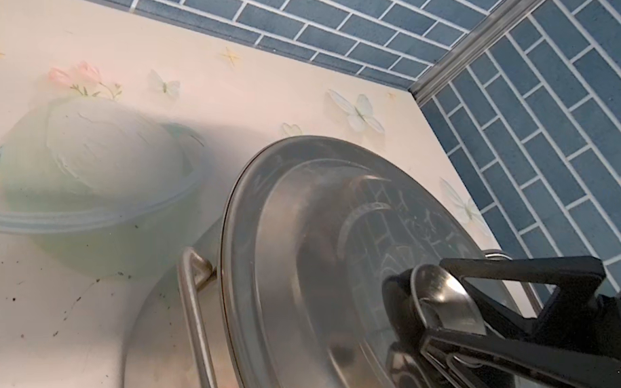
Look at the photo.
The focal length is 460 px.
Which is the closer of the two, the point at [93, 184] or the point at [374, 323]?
The point at [374, 323] is nearer the lens.

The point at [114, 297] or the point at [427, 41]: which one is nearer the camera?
Pretty sure it's the point at [114, 297].

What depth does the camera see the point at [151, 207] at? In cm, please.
42.0 cm from the camera.

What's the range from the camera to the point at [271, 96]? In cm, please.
Around 64.7 cm.

